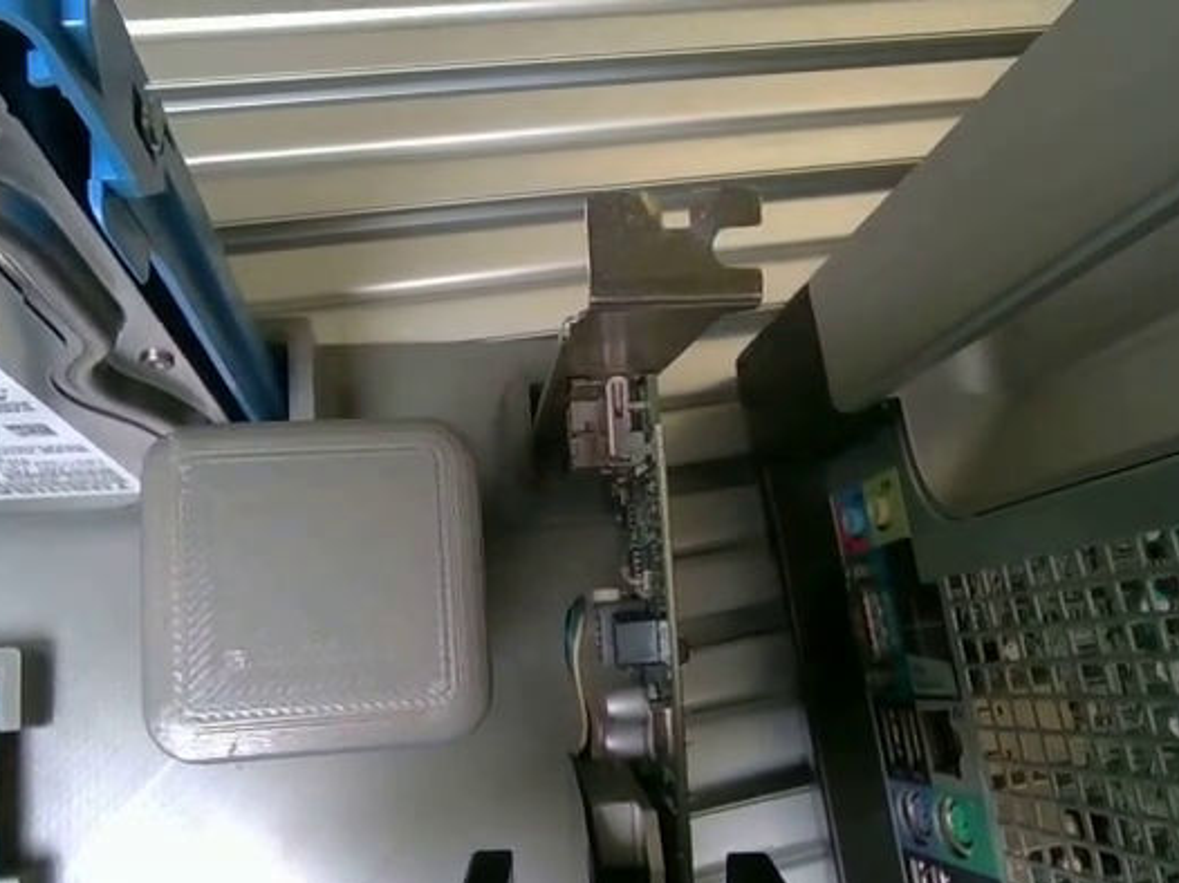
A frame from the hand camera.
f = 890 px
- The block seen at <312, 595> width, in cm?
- It measures about 2.8cm.
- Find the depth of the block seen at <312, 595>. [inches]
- About 2.8in.
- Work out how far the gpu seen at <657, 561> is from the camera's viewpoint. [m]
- The camera is 0.133m from the gpu seen at <657, 561>.
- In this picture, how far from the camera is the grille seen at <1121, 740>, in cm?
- Estimated at 13.7cm.
